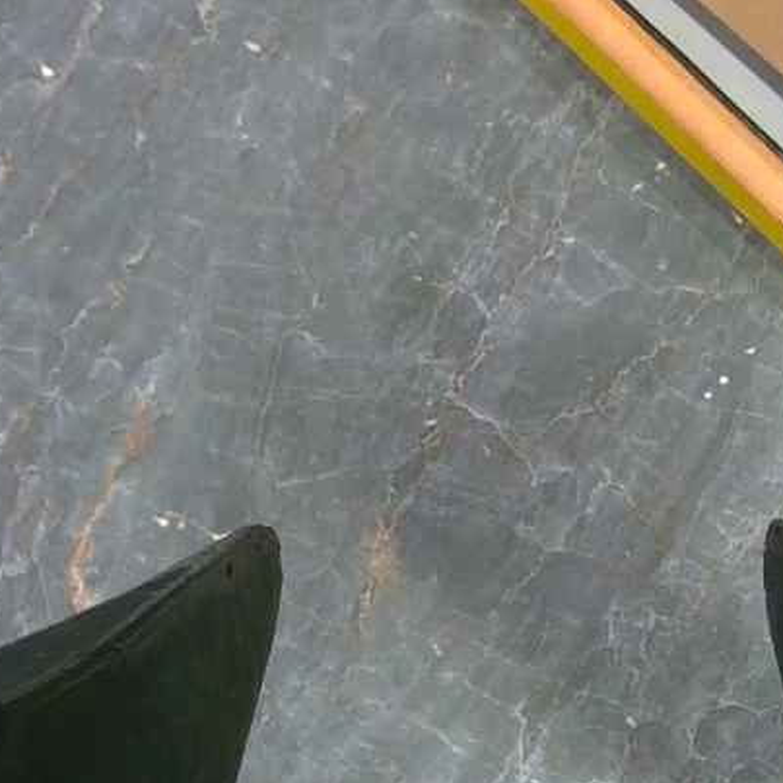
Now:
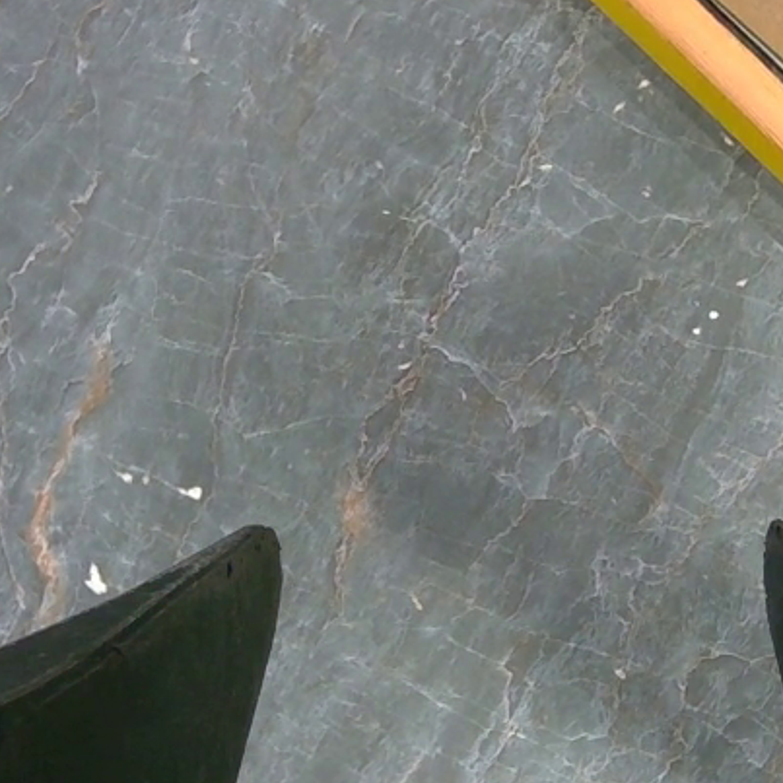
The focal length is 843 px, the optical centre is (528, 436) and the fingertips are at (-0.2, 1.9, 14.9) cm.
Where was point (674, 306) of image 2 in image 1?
[687, 371]
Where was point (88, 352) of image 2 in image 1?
[132, 403]
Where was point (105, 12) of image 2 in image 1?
[164, 91]
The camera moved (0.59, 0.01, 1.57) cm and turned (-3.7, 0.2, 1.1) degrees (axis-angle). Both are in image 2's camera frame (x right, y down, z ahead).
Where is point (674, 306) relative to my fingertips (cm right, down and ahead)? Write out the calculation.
In image 1: (687, 371)
Lens distortion: small
Without the rotation = (687, 371) rotated by (3.7, -0.2, -1.1) degrees = (683, 313)
Disparity in x = 683 - 674 = 9 px, too small to triangulate
Depth: about 27.2 cm
Right of the camera = (x - centre x) * depth / focal length = (674 - 528) * 27.2 / 843 = 4.7 cm
Down from the camera = (y - centre y) * depth / focal length = (306 - 436) * 27.2 / 843 = -4.2 cm
Offset = (right, down, depth) - fingertips = (4.7, -4.2, 27.2) - (-0.2, 1.9, 14.9) = (4.9, -6.1, 12.3) cm
Would closing now pinch that exact spot? no
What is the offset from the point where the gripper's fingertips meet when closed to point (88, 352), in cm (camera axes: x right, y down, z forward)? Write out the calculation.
In image 1: (132, 403)
Lens distortion: small
Without the rotation = (132, 403) rotated by (3.7, -0.2, -1.1) degrees = (126, 356)
Disparity in x = 126 - 88 = 38 px
Pixels from centre = 126 - 528 = -402 px
Depth = (focal length * move right - pixels from centre * move ahead) / disparity = (843 * 0.59 - (-402) * 1.57) / 38 = (497.37 - (-631.14)) / 38 = 1128.51 / 38 = 29.7 cm
Right of the camera = (x - centre x) * depth / focal length = (88 - 528) * 29.7 / 843 = -15.5 cm
Down from the camera = (y - centre y) * depth / focal length = (352 - 436) * 29.7 / 843 = -3.0 cm
Offset = (right, down, depth) - fingertips = (-15.5, -3.0, 29.7) - (-0.2, 1.9, 14.9) = (-15.3, -4.9, 14.8) cm
Would closing now pinch that exact spot? no
